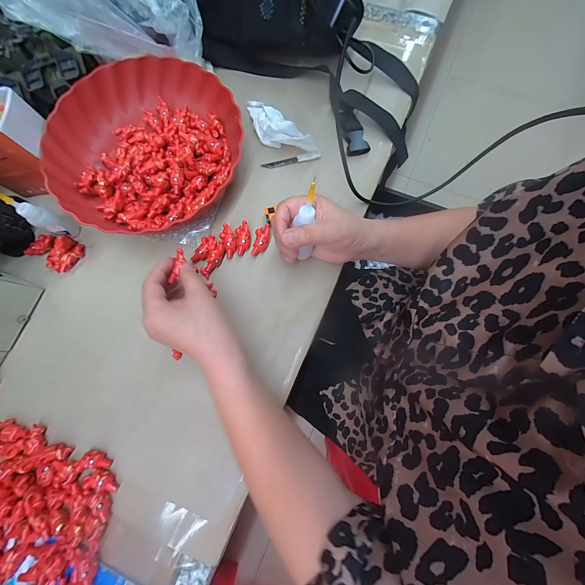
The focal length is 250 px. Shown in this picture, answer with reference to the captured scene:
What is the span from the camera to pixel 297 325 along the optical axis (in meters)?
0.309

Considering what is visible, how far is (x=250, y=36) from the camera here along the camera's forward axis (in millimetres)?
359

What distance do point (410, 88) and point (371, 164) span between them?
132 mm

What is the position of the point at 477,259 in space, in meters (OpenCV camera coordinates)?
(0.168, -0.030, 0.230)

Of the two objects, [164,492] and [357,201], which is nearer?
[164,492]

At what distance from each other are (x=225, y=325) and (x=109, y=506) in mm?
238

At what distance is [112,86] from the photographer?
347mm

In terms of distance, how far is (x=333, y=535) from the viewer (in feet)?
0.653

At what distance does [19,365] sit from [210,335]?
28.8cm

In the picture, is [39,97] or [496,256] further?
[39,97]

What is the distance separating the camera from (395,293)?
422 mm

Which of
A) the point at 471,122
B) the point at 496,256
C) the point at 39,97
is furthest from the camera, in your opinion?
the point at 471,122

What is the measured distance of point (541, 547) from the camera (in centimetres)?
12.5

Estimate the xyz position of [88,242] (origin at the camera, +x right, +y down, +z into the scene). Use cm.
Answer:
(-28.2, -6.9, 35.0)

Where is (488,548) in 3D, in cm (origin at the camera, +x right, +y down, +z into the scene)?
(11.2, 14.7, 14.5)

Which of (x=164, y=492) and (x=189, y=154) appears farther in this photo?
(x=189, y=154)

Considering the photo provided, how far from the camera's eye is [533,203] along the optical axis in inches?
7.67

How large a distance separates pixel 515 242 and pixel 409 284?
0.719 ft

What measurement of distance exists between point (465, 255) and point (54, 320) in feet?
1.611

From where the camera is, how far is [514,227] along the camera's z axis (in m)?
0.208

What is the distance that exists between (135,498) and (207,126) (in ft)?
1.537

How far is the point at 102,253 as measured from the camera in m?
0.346

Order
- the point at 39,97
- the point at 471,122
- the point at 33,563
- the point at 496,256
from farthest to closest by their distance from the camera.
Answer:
the point at 471,122 > the point at 39,97 > the point at 33,563 > the point at 496,256
